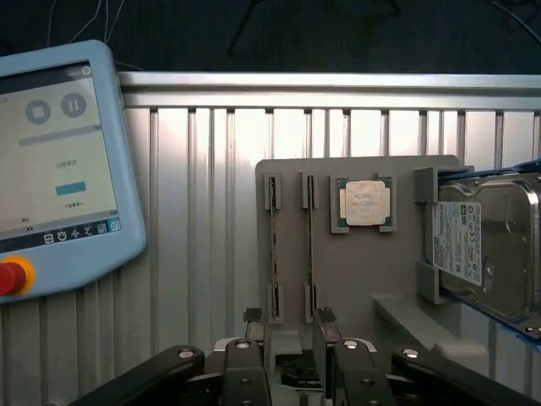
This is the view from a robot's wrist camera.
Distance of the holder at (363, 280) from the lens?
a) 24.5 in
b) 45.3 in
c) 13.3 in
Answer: c)
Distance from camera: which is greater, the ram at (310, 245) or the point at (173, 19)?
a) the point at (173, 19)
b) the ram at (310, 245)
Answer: a)
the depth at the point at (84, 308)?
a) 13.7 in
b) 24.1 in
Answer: a)
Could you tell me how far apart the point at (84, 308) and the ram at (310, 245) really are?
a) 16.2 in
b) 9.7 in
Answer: b)
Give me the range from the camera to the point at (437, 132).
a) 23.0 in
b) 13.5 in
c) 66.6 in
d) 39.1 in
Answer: b)
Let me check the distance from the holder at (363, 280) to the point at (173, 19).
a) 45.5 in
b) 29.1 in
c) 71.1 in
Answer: a)
